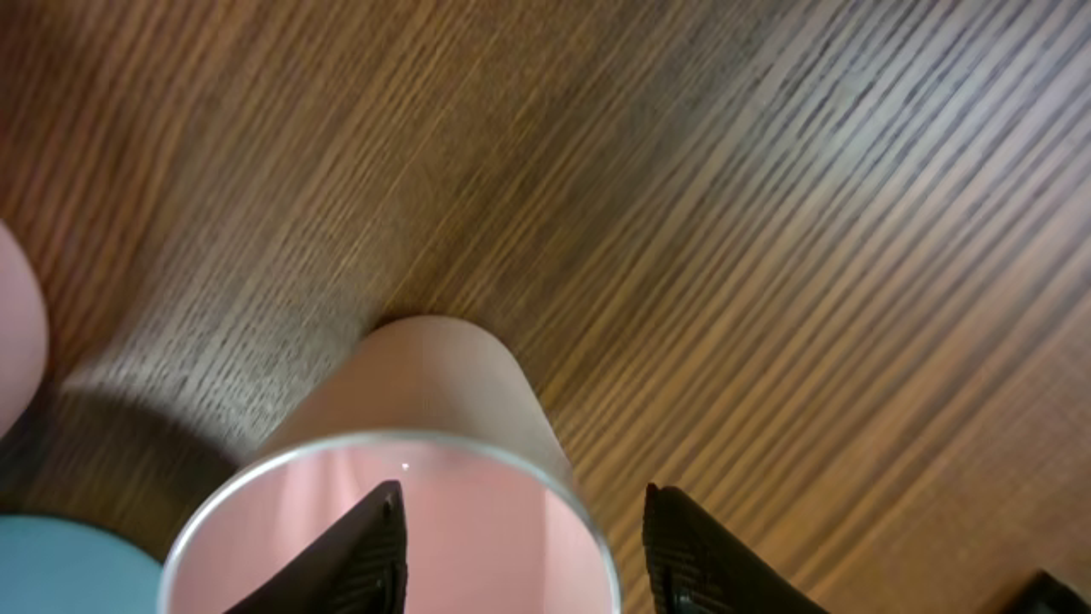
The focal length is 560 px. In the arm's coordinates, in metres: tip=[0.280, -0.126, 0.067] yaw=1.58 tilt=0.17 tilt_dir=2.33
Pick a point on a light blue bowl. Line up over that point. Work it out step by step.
Light blue bowl: at (74, 570)
Going straight down, the gripper lands at: (513, 367)
Gap right in the image ≈ -0.130 m
Gap up in the image ≈ -0.063 m
Image right, in the arm's axes = (cos(yaw), sin(yaw)) = (cos(1.58), sin(1.58)) = (-0.009, 1.000)
Image up, in the arm's axes = (-sin(yaw), cos(yaw)) = (-1.000, -0.009)
Move = gap right × image right + gap up × image up = -0.130 × (-0.009, 1.000) + (-0.063) × (-1.000, -0.009) = (0.064, -0.129) m
New position = tip + move = (0.280, -0.126) + (0.064, -0.129) = (0.344, -0.255) m
Length of the move = √(0.064² + (-0.129)²) = 0.144 m
Lined up before the move (within 0.02 m)? 0.144 ≥ 0.02, so no
